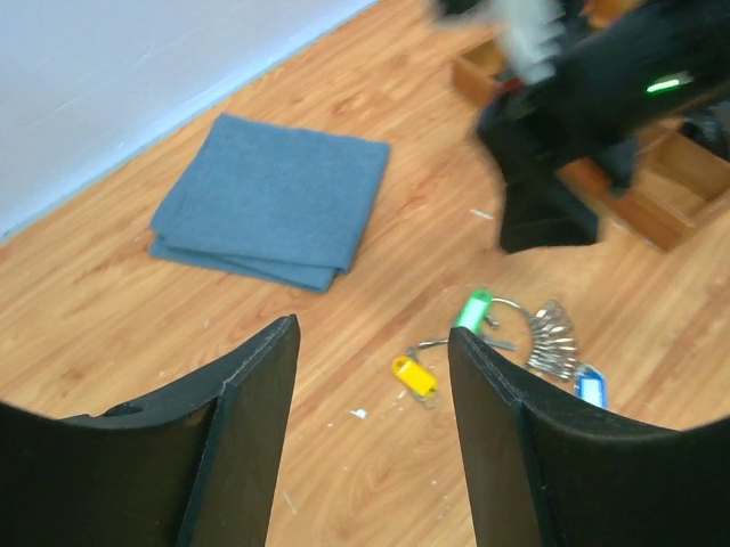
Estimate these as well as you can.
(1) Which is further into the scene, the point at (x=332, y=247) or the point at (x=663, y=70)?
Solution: the point at (x=332, y=247)
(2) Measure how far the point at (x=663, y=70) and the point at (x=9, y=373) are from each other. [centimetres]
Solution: approx. 61.8 cm
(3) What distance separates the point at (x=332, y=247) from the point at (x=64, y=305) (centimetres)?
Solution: approx. 31.7 cm
